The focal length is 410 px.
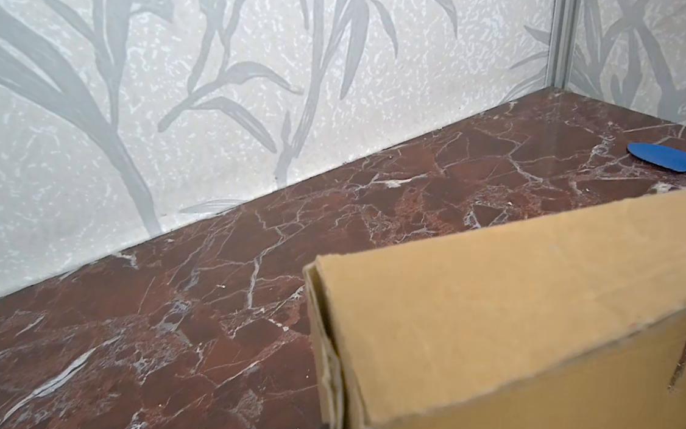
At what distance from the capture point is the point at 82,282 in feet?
1.763

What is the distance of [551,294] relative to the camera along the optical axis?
0.084 metres

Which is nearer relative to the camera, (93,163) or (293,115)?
(93,163)

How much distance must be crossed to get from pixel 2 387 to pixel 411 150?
591 millimetres

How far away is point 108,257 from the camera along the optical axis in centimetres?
57.2

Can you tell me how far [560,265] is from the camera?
0.091 metres

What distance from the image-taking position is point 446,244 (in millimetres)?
103

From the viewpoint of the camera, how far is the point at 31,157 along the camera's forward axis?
0.526 m

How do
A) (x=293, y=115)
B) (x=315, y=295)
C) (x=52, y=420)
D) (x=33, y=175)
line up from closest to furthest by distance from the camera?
(x=315, y=295) < (x=52, y=420) < (x=33, y=175) < (x=293, y=115)

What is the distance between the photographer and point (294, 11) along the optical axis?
1.946ft

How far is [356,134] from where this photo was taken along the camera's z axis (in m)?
0.715

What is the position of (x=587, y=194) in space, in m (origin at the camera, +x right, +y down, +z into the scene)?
(0.318, -0.024, 0.524)

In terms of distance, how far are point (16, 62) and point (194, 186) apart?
0.245 meters

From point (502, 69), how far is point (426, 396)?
0.846 metres

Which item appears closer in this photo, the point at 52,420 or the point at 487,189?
the point at 52,420

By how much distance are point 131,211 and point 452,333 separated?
2.039 ft

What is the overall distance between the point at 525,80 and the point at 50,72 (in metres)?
0.803

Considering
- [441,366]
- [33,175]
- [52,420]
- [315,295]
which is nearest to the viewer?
[441,366]

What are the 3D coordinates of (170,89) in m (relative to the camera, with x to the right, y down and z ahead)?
(-0.233, -0.158, 0.563)

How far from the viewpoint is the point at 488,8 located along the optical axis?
73.0 centimetres

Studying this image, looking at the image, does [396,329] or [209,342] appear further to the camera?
[209,342]

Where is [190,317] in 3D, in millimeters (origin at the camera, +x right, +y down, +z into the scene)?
(-166, 106, 457)

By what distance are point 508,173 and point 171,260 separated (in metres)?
0.480
